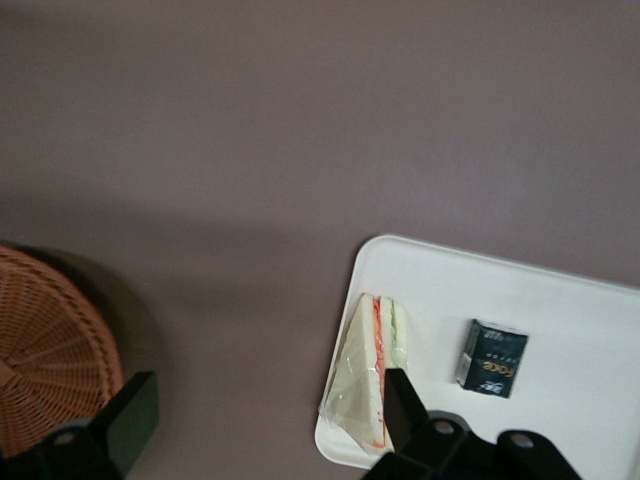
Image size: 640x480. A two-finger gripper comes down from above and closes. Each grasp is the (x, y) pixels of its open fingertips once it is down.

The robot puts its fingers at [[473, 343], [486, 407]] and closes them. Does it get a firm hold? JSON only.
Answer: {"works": false, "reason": "finger_hits_object"}

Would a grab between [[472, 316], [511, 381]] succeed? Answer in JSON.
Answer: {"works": true}

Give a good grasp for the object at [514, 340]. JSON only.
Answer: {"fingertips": [[447, 359], [522, 365]]}

